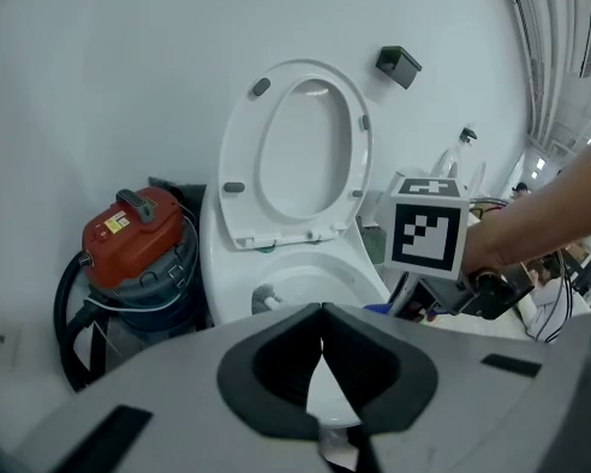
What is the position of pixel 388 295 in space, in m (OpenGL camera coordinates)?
(0.240, -0.161, -0.432)

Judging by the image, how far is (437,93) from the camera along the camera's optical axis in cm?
67.9

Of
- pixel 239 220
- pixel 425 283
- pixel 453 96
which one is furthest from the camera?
pixel 453 96

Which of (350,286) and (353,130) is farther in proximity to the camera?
(350,286)

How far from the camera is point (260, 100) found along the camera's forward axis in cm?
26.9

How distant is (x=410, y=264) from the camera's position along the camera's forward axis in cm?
13.7

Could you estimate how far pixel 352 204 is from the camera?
19.43 inches

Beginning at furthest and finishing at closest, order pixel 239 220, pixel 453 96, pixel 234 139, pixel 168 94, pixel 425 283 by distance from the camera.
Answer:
pixel 453 96 > pixel 168 94 > pixel 239 220 > pixel 234 139 > pixel 425 283

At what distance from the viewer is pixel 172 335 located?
510 mm

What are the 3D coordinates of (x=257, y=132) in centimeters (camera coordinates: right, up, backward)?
(-7.3, 18.7, -29.7)

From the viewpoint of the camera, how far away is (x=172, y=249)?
1.422 ft

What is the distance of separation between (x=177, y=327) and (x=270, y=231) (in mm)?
465

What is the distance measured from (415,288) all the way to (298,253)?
1.128 feet

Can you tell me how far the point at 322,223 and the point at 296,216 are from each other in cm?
10.3

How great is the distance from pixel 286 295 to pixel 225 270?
21.4 centimetres

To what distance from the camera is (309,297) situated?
0.541 metres

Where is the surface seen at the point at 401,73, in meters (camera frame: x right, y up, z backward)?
(0.427, 0.670, -0.494)

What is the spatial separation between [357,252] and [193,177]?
651mm

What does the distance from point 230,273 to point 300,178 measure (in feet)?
0.866

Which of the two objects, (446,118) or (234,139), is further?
(446,118)

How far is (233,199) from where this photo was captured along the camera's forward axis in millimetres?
343

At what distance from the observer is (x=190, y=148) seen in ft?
1.847

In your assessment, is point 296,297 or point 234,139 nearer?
point 234,139
